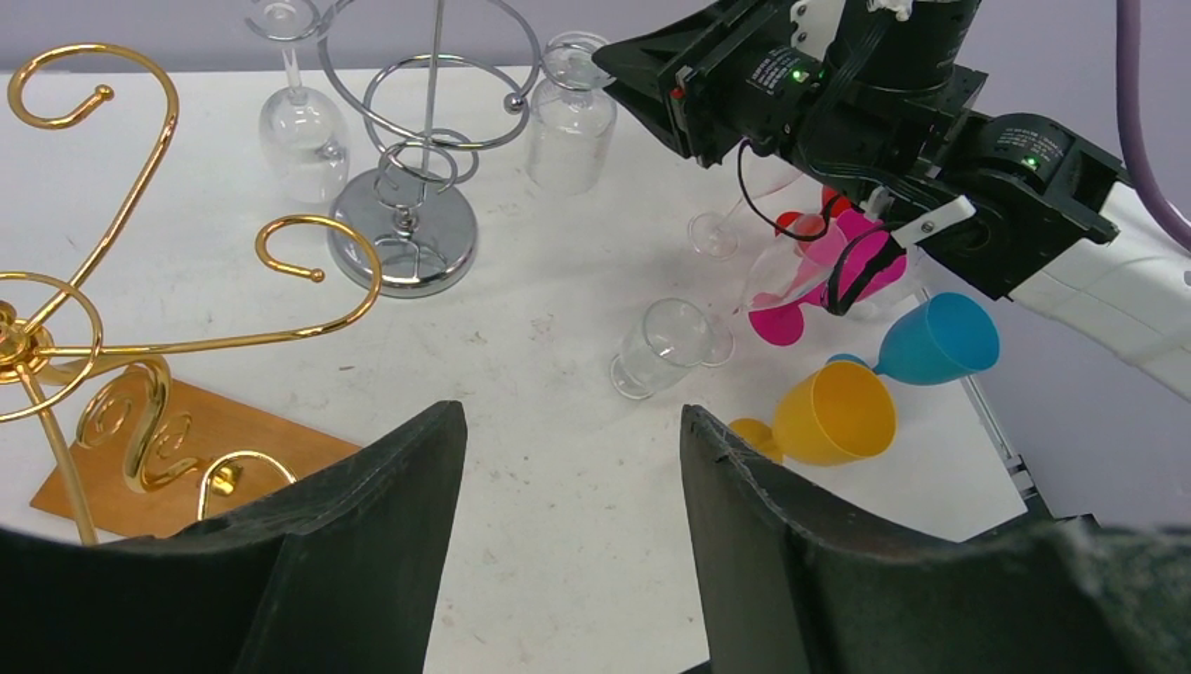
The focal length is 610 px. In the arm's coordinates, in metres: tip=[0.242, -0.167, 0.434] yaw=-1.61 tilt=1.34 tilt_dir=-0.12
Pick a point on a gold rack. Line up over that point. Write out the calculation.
Gold rack: pixel (31, 350)
Going straight down, the gripper lands at: (433, 564)
Gap right in the picture: about -0.171 m
Gap up in the picture: about 0.040 m
Picture right, in the arm's axes = (cos(yaw), sin(yaw)) = (cos(-1.61), sin(-1.61)) = (-0.039, -0.999)
Picture up, in the arm's axes = (-sin(yaw), cos(yaw)) = (0.999, -0.039)
Move = gap right * picture right + gap up * picture up = -0.171 * (-0.039, -0.999) + 0.040 * (0.999, -0.039) = (0.047, 0.169) m
Goal = tip + move = (0.242, -0.167) + (0.047, 0.169) = (0.289, 0.002) m
Distance to move = sqrt(0.047^2 + 0.169^2) = 0.175 m
Lined up before the move (within 0.02 m)? 0.175 >= 0.02, so no
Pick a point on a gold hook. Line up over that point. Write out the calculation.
Gold hook: pixel (233, 457)
Going straight down, the gripper lands at: (433, 564)
Gap right in the picture: about -0.168 m
Gap up in the picture: about 0.073 m
Picture right, in the arm's axes = (cos(yaw), sin(yaw)) = (cos(-1.61), sin(-1.61)) = (-0.039, -0.999)
Picture up, in the arm's axes = (-sin(yaw), cos(yaw)) = (0.999, -0.039)
Move = gap right * picture right + gap up * picture up = -0.168 * (-0.039, -0.999) + 0.073 * (0.999, -0.039) = (0.079, 0.165) m
Goal = tip + move = (0.242, -0.167) + (0.079, 0.165) = (0.321, -0.002) m
Distance to move = sqrt(0.079^2 + 0.165^2) = 0.183 m
Lined up before the move (within 0.02 m)? 0.183 >= 0.02, so no
